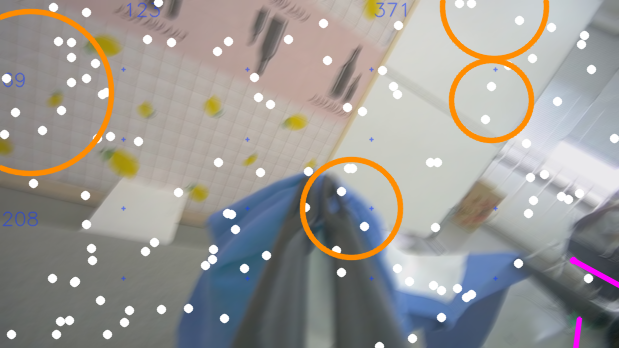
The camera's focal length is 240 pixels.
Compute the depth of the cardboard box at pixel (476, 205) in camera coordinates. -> I'd say 2671 mm.
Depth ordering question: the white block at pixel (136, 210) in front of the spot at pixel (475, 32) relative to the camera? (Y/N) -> Y
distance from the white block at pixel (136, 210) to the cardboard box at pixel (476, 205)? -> I'd say 3164 mm.
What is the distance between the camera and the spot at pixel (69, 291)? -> That's 300 mm.
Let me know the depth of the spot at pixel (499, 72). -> Approximately 1230 mm.
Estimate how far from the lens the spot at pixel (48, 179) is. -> It's roughly 747 mm from the lens.
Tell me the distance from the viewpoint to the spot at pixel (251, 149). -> The camera is 874 mm from the spot at pixel (251, 149).
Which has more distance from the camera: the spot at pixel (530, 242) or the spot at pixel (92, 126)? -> The spot at pixel (530, 242) is more distant.
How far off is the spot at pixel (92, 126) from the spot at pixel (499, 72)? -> Best guess: 1806 mm.
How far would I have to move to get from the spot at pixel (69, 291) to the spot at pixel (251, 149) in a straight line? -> About 629 mm apart.
